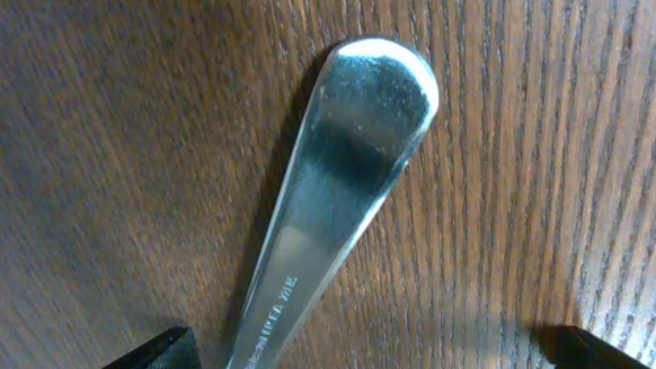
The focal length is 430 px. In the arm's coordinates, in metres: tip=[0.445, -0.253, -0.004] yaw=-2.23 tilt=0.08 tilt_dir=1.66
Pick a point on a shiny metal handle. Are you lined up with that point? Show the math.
Shiny metal handle: pixel (371, 107)
Where the gripper would land: (372, 341)
Error right in the picture ≈ 0.000 m
Error up in the picture ≈ 0.056 m
Picture right, in the arm's axes = (cos(yaw), sin(yaw)) = (cos(-2.23), sin(-2.23)) = (-0.612, -0.790)
Picture up, in the arm's axes = (-sin(yaw), cos(yaw)) = (0.790, -0.612)
Move = error right · picture right + error up · picture up = 0.000 · (-0.612, -0.790) + 0.056 · (0.790, -0.612) = (0.044, -0.034) m
Goal = tip + move = (0.445, -0.253) + (0.044, -0.034) = (0.489, -0.287) m
Distance to move = √(0.044² + (-0.034)²) = 0.056 m
Lined up (within 0.02 m)? 0.056 ≥ 0.02, so no
